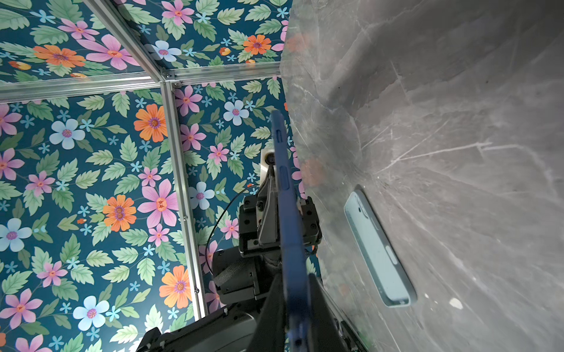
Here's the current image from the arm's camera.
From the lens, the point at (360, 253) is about 35 centimeters away.
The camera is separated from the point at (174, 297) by 63 centimeters.
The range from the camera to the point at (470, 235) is 16 centimeters.
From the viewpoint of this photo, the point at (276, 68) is 73 centimeters away.
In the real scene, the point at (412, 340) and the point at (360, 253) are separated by 12 centimeters, point to point.
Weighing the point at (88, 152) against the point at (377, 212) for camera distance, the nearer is the point at (377, 212).
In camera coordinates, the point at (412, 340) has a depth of 25 centimeters.
